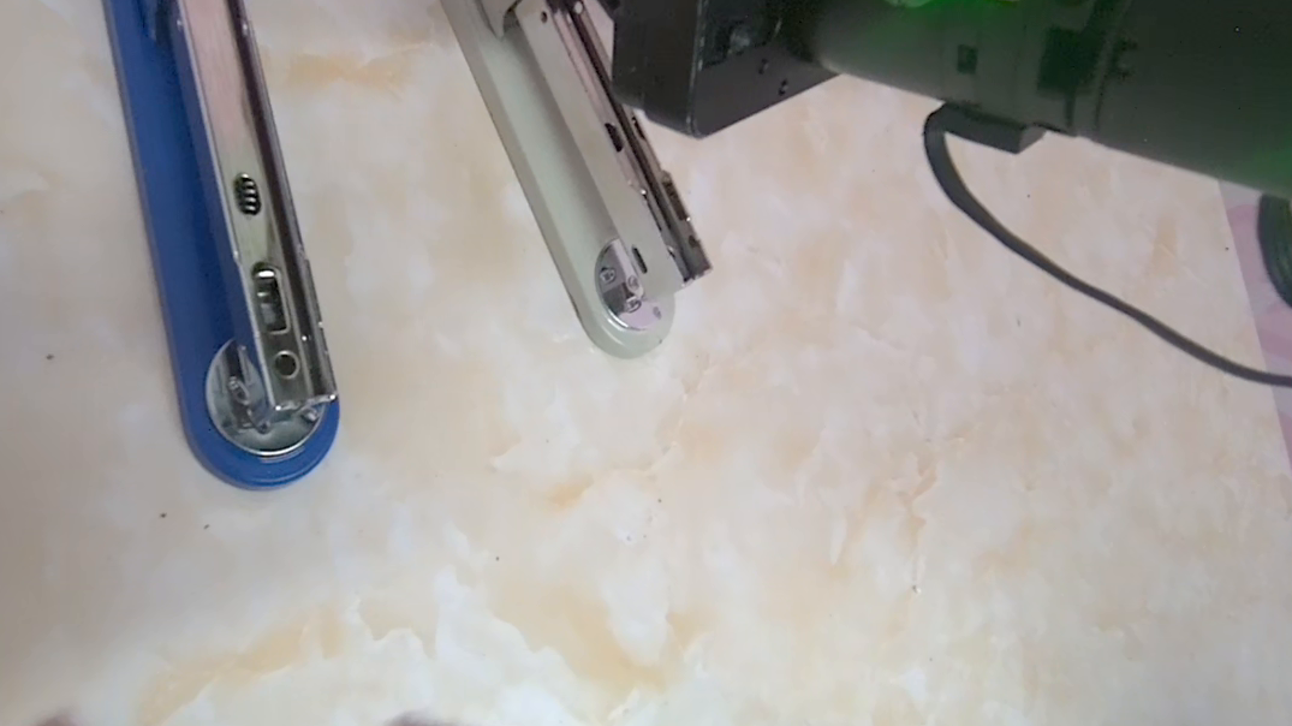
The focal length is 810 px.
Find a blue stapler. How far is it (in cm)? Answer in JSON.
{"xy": [219, 206], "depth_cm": 18.3}
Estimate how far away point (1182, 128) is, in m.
0.121
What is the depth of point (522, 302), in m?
0.250
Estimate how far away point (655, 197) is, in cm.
24.2
